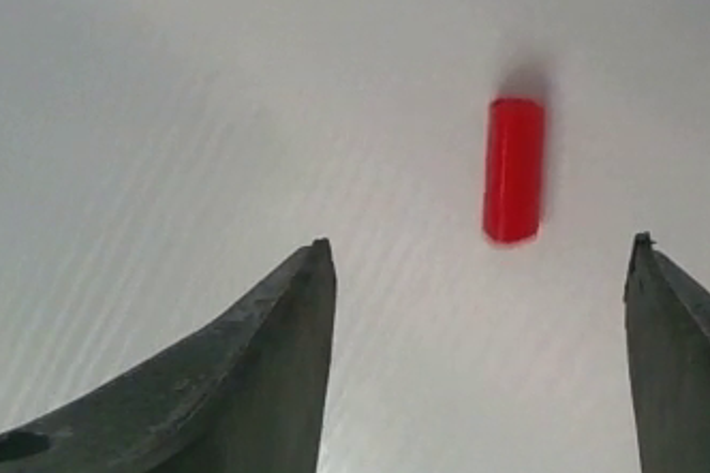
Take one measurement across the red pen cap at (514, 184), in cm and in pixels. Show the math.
Actual size ~ 3.3 cm
Endpoints: (510, 245), (520, 98)
Size in the image = sqrt((520 - 510)**2 + (245 - 98)**2) = 147 px
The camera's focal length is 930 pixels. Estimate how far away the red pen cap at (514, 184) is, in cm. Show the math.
Distance from the camera = focal length * actual size / size in the image = 930 * 3.3 / 147 = 20.9 cm
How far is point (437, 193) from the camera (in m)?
0.214
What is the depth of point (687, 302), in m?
0.116
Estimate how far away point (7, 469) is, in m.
0.064
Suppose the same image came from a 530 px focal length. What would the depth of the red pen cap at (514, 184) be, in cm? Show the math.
Distance from the camera = focal length * actual size / size in the image = 530 * 3.3 / 147 = 11.9 cm
